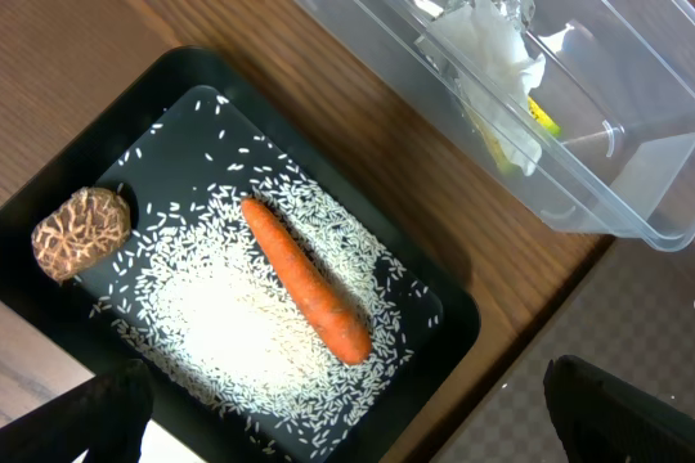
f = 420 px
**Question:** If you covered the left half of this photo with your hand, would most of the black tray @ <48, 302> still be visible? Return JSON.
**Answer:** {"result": "no"}

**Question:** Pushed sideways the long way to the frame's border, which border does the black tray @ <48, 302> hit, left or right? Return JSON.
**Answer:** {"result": "right"}

